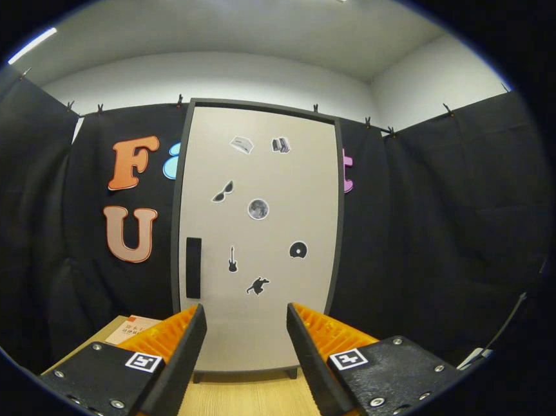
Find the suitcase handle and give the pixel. The camera can't see the suitcase handle from here.
Can the camera see the dark vertical handle right now? Return a boolean. True
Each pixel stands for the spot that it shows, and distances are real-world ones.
distance from the point at (250, 209) to the point at (183, 233)? Reply in plain English. About 137 mm.
depth of the shoe cabinet located at (258, 236)
Reply in plain English. 402 mm, roughly.
